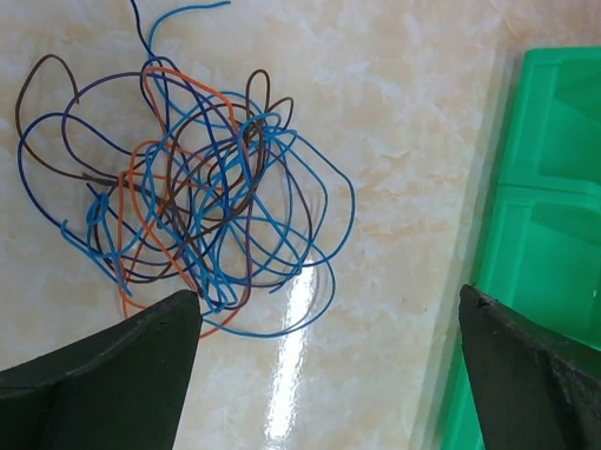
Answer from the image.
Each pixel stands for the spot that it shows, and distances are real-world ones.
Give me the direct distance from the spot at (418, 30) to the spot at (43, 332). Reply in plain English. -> Somewhere around 345 millimetres.
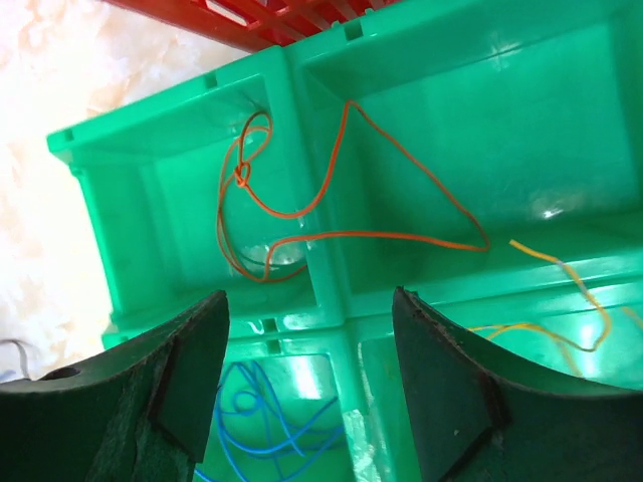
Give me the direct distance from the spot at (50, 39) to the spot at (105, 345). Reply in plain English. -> Somewhere around 235 millimetres.
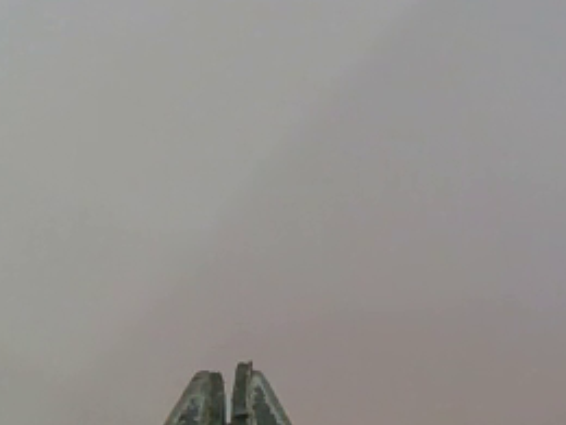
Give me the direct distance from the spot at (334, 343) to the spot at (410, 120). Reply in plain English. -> Somewhere around 196 millimetres.
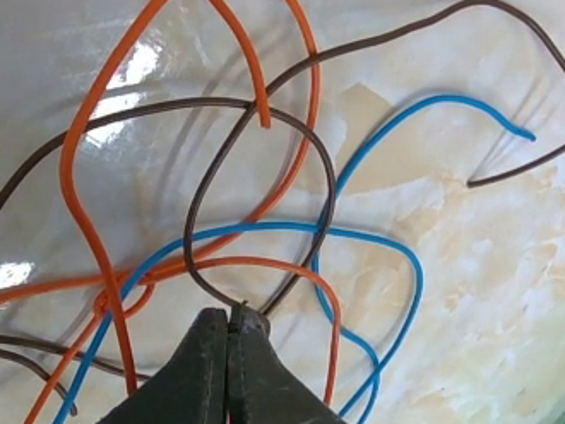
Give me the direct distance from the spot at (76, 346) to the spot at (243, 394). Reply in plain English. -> Somewhere around 76 millimetres.
